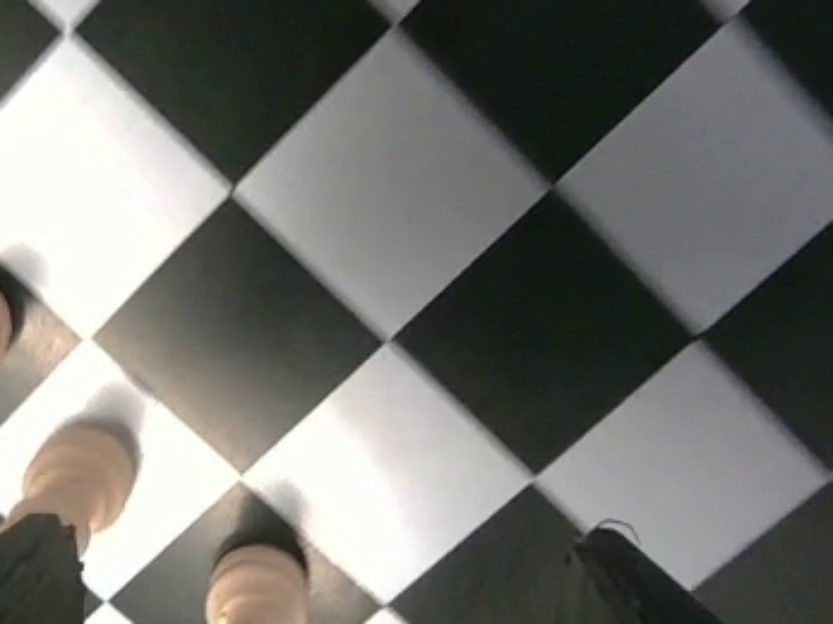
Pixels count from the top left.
Say whether I should move up or down, in my camera's view, to point at the chessboard near (500, 106).
Up.

Say whether I should move up or down, in my camera's view, to point at the cream-white pawn near (255, 603).
Down.

Horizontal alignment with the cream-white pawn near (255, 603) requires moving which way, left or right?
Left.

Tool tip moves 8 centimetres along its heading. Still short of the chessboard near (500, 106) afterwards? Write 1 for yes and 0 for no.
0

How far is it, along the gripper's heading, from the fingertips to the cream-white pawn near (255, 603)? [cm]
3.1 centimetres.

